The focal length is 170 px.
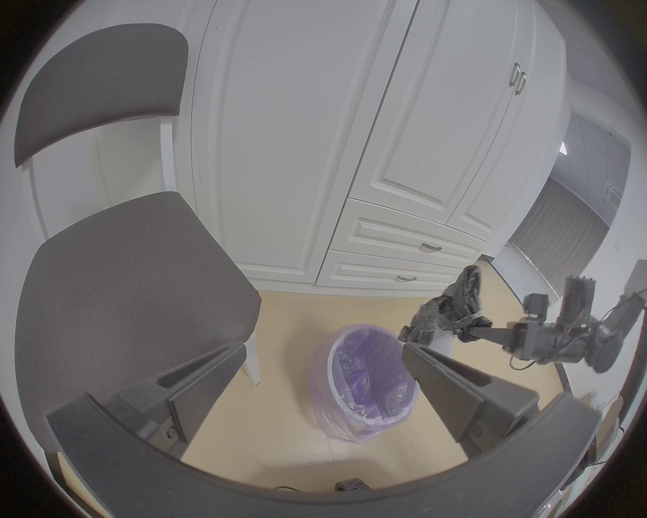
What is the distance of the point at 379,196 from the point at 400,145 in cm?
14.6

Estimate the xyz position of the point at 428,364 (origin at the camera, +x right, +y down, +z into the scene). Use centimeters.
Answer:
(4.6, 4.6, 6.3)

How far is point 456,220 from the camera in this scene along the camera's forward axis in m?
0.54

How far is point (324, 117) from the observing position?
0.31 metres

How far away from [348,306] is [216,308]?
653 millimetres

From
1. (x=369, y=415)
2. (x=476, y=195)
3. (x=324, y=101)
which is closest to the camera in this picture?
(x=369, y=415)

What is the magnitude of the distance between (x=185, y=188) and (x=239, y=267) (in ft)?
1.00

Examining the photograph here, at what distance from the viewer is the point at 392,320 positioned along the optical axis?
2.441 feet

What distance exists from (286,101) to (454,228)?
2.241 feet

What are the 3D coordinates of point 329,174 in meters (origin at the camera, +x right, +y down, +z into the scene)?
(0.015, -0.208, 0.399)

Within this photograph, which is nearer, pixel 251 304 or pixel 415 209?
pixel 251 304

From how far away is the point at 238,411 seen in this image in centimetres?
35.9

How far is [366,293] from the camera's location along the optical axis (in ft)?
2.57

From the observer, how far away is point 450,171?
1.363 ft

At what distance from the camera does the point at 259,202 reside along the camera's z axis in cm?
42.4

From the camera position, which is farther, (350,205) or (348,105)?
(350,205)

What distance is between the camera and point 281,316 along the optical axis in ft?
2.06

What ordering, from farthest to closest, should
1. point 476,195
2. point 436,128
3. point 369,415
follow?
1. point 476,195
2. point 436,128
3. point 369,415

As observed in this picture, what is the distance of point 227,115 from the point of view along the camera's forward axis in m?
0.27

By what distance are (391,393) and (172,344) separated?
44.7 centimetres

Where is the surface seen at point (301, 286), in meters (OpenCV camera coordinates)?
(-0.087, 0.105, 0.687)

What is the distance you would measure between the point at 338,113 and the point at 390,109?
120 mm

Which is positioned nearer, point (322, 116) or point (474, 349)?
point (322, 116)
